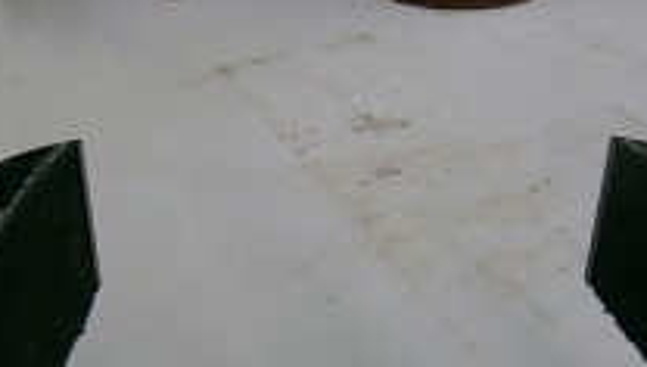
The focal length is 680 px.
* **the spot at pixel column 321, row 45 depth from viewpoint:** 30.6 cm.
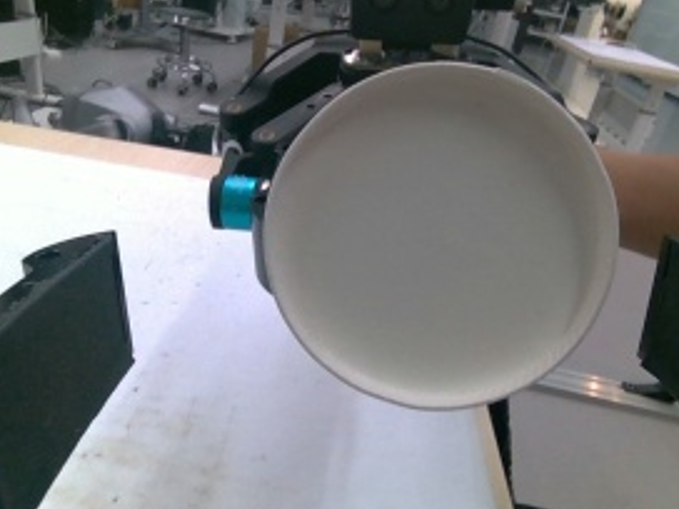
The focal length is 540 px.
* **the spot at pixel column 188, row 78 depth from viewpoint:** 322.2 cm.
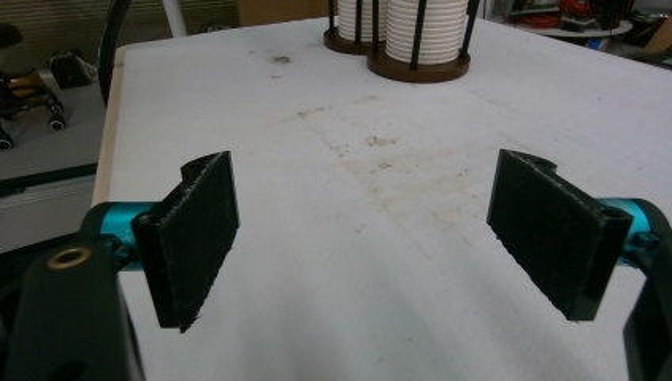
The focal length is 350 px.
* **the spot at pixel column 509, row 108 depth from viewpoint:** 28.2 cm.
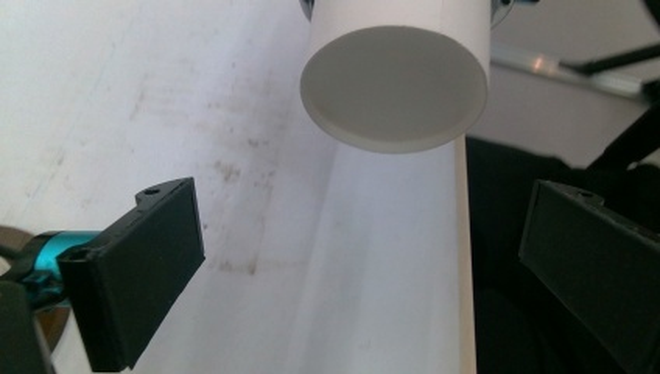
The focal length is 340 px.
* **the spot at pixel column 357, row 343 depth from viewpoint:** 21.0 cm.
